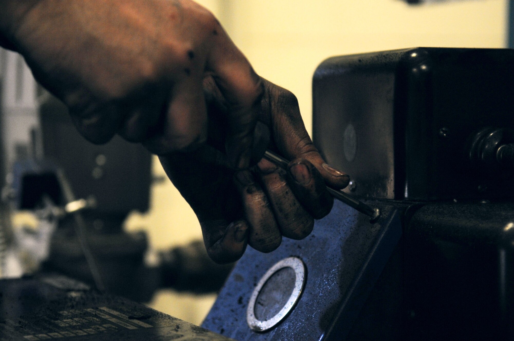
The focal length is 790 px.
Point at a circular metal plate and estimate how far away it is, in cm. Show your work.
Location: (283, 301)
Opposite edges: (253, 330), (299, 258)
Span in pixels = √((299 − 253)² + (330 − 258)²) = 85 px
Actual span ≈ 5.6 cm
Depth = focal length × actual span / span in pixels = 790 × 5.6 / 85 = 52.0 cm
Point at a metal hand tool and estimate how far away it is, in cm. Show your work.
Location: (332, 191)
Opposite edges: (264, 153), (378, 217)
Span in pixels = √((378 − 264)² + (217 − 153)²) = 131 px
Actual span ≈ 8.2 cm
Depth = focal length × actual span / span in pixels = 790 × 8.2 / 131 = 49.5 cm
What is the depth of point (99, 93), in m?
0.42
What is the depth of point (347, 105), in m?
0.54
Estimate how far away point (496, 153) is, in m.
0.49
